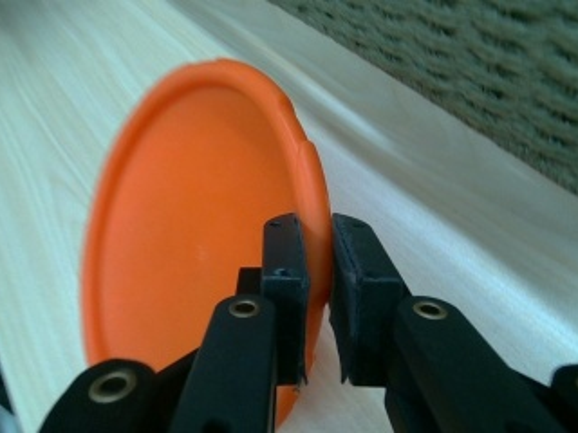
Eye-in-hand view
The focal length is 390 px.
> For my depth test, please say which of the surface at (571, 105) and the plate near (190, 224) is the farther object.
plate near (190, 224)
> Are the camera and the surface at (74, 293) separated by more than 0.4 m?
No.
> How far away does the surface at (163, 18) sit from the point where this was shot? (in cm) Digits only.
27.8
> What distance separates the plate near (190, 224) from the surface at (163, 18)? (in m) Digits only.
0.185
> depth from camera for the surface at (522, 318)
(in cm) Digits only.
14.8
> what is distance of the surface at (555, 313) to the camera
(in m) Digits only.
0.146
